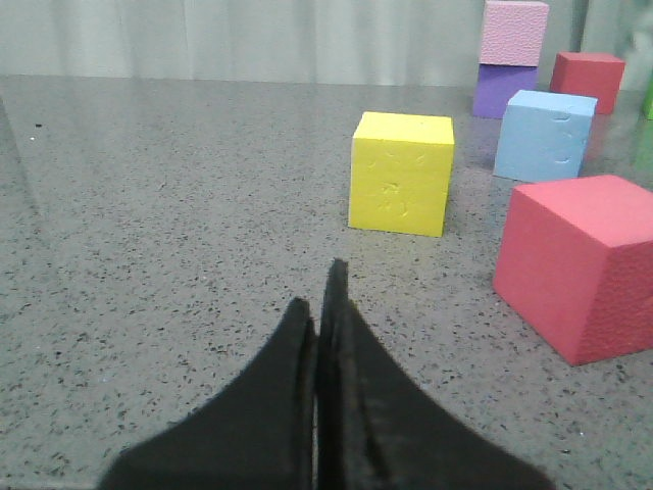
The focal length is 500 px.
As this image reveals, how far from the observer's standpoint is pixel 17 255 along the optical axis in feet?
0.952

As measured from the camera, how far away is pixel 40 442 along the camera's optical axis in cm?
17.8

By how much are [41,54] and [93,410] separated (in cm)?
70.2

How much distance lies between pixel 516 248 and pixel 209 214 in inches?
7.83

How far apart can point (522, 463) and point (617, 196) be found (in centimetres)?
20.6

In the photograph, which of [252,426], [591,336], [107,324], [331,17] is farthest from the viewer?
[331,17]

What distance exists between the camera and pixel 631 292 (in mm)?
205

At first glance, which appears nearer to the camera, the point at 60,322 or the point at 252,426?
the point at 252,426

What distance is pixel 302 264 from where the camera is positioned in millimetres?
286

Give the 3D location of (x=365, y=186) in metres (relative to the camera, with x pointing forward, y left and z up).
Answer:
(0.312, -0.024, 0.022)

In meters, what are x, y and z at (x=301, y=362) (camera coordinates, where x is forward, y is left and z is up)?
(0.092, 0.005, -0.026)

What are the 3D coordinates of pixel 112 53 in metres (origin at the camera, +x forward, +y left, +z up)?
(0.724, 0.308, 0.242)

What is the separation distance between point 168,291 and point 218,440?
0.692 feet

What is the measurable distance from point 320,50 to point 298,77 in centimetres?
4.9

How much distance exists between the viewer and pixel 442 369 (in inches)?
8.40

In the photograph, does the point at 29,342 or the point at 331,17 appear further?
the point at 331,17

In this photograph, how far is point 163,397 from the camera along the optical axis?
0.197 m

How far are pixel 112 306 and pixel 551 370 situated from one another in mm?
205

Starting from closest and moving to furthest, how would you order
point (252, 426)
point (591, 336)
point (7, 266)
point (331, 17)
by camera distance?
point (252, 426)
point (591, 336)
point (7, 266)
point (331, 17)

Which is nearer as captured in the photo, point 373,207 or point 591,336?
point 591,336

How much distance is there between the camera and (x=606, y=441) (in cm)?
18.2

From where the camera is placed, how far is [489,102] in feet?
1.857

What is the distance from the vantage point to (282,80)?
733mm
